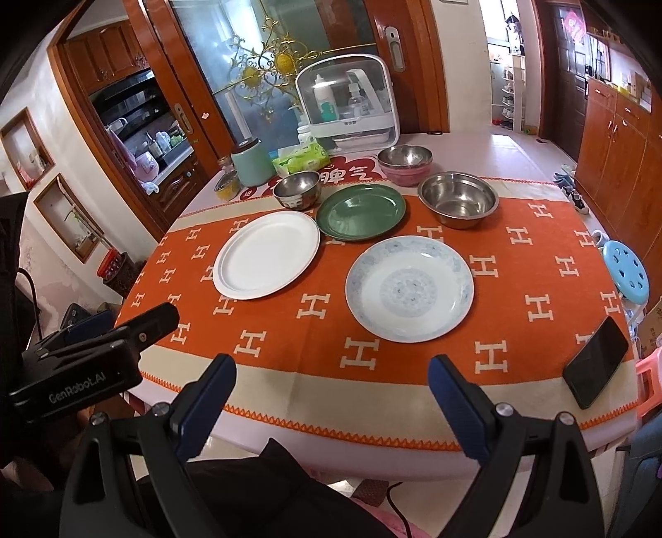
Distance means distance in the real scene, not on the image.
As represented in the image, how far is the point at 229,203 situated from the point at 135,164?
1.077 m

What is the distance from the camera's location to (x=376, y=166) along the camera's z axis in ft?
1.957

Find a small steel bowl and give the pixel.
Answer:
(297, 189)

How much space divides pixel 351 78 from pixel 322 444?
799mm

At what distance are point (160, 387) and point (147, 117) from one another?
2385mm

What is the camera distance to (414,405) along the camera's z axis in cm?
26.1

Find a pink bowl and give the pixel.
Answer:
[406, 164]

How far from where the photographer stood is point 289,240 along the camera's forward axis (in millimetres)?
489

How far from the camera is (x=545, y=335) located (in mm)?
250

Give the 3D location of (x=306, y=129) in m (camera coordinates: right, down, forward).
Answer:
(-0.078, -0.472, 0.662)

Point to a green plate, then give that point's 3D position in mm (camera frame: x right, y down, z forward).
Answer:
(361, 212), at (58, -143, 481)

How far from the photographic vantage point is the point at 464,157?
541 mm

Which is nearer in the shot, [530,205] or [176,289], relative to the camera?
[530,205]

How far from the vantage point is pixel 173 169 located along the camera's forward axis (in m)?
1.387

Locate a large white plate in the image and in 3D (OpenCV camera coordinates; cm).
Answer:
(267,253), at (-12.6, -6.1, 48.3)

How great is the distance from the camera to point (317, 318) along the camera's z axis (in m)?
0.369

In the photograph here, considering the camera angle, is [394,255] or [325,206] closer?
[394,255]

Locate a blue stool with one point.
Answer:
(625,271)

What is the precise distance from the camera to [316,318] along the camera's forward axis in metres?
0.369

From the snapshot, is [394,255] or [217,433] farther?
[394,255]

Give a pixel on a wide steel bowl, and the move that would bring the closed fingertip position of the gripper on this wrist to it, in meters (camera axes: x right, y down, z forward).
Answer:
[456, 200], offset (0.243, -0.202, 0.302)

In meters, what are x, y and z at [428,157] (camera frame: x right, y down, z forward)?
(0.205, -0.271, 0.462)

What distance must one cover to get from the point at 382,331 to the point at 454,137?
0.692 m
